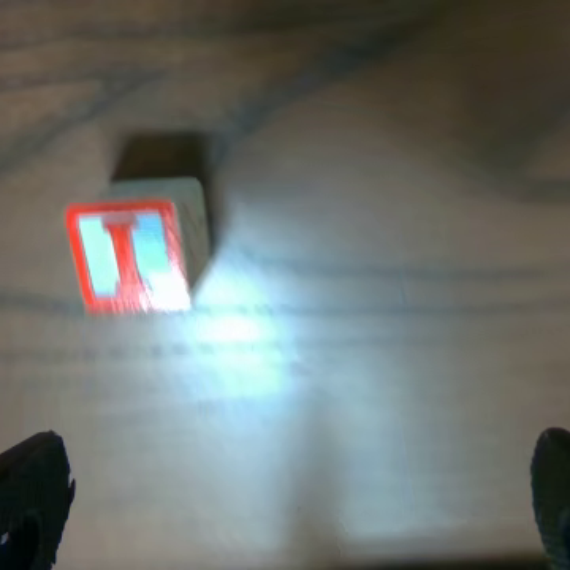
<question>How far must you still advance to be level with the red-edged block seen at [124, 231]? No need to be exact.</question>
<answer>That'd be 5 centimeters.</answer>
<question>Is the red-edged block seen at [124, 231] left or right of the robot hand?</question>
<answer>The red-edged block seen at [124, 231]? left.</answer>
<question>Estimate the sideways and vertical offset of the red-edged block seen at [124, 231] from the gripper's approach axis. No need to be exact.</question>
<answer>Go 4 centimeters left and 3 centimeters up.</answer>
